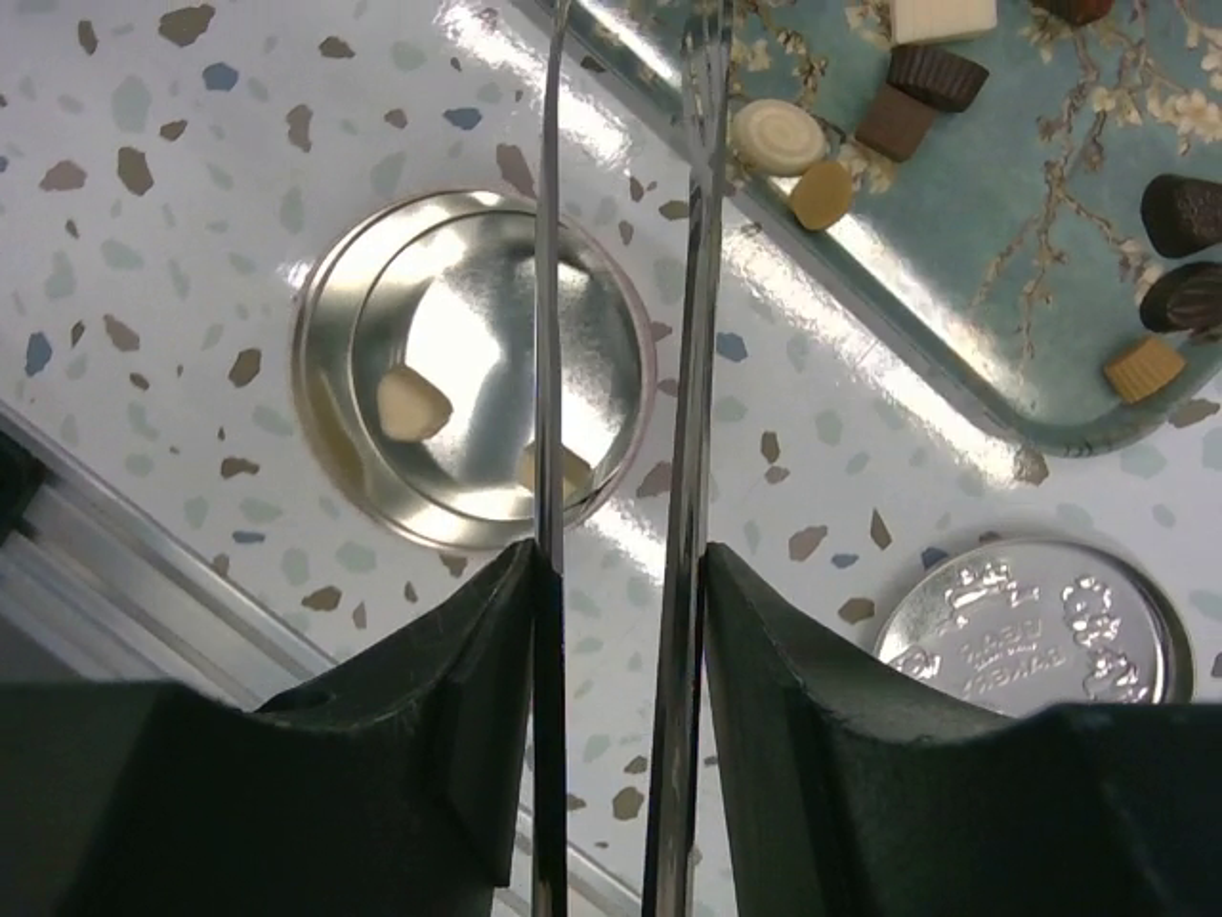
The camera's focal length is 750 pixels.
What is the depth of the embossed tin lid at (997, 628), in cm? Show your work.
True size ≈ 12.6 cm
Edge pixels: (884, 628), (1180, 628)
Size in pixels = 1180 − 884 = 296 px
Depth = focal length × true size ÷ size in pixels = 750 × 12.6 ÷ 296 = 31.9 cm
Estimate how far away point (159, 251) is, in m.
0.34
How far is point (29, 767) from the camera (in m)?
0.03
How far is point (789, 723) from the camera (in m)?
0.07
